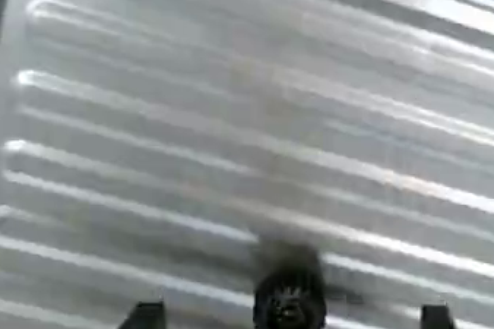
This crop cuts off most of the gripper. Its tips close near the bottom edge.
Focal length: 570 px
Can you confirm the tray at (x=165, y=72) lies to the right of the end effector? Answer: no
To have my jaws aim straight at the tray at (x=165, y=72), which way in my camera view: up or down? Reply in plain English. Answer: To point right at the tray at (x=165, y=72), the image-frame shift for the gripper is up.
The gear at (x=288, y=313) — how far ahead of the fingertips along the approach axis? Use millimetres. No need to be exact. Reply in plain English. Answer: The fingertips would come level with the gear at (x=288, y=313) after a forward move of 5 mm.
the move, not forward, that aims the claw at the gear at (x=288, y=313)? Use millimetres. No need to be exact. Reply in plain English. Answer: Lining the jaws up with the gear at (x=288, y=313) requires a translation of 2 mm left and 0 mm up.
